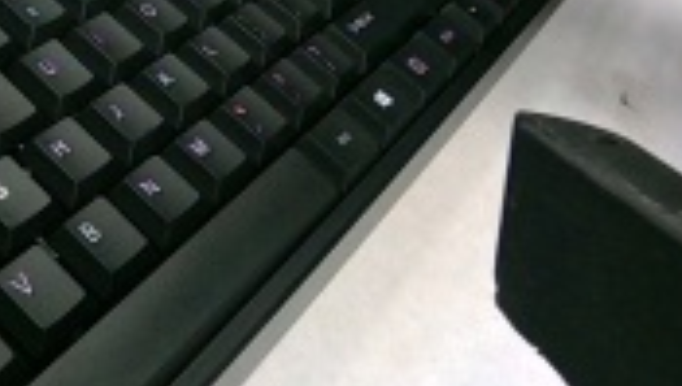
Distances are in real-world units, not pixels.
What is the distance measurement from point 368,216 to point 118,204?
8.0cm

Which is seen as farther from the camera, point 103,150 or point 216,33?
point 216,33

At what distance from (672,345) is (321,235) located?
126 millimetres

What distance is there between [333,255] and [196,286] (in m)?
0.055

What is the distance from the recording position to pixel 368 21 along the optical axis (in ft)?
0.851

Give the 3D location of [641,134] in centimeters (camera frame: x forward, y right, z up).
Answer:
(33.0, 10.5, 2.2)

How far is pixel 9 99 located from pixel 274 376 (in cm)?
8.5

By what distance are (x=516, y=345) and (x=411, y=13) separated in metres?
0.105

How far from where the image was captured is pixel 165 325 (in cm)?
16.6

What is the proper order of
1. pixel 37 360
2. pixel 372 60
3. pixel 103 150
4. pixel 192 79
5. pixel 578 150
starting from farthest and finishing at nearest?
1. pixel 372 60
2. pixel 192 79
3. pixel 103 150
4. pixel 37 360
5. pixel 578 150

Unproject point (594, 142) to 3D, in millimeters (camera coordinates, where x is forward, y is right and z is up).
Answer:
(96, 26, 6)

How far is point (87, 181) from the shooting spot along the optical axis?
0.569 ft

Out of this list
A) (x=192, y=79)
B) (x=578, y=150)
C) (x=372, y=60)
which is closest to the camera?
(x=578, y=150)

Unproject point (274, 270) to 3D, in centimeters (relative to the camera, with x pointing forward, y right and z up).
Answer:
(19.1, -1.5, -1.7)

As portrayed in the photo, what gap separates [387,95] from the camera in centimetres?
24.2

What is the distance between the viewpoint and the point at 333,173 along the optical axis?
215 millimetres

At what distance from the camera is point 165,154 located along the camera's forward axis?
0.625ft

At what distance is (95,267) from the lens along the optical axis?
164mm

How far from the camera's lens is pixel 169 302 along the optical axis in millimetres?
169

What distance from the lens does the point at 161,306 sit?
0.167 m

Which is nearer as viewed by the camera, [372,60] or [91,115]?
[91,115]

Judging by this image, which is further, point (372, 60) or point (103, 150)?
point (372, 60)

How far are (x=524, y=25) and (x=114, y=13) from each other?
161 mm
